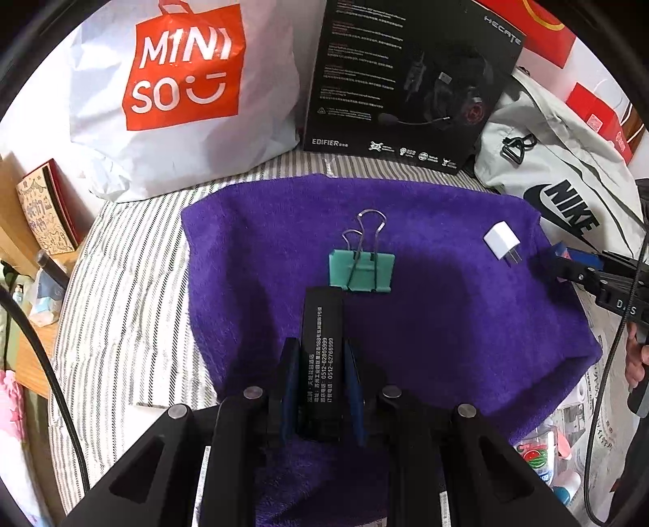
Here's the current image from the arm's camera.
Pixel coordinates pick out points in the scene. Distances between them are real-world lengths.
As the crow flies, the point at column 468, row 169 to the point at column 309, row 272 is 303 mm.
Of the point at column 219, row 196 and the point at column 458, row 171, the one in front from the camera's view is the point at column 219, row 196.
Measured from the camera, the point at column 359, row 375 is 89 mm away.
Going straight from the point at column 236, row 385 to the point at column 458, row 171 covers 345 mm.
From the camera's viewpoint, the closer of the point at column 468, row 169 and the point at column 309, row 272 is the point at column 309, row 272.
Straight-line distance, the point at column 170, row 95 to the point at column 359, row 375: 188 mm.
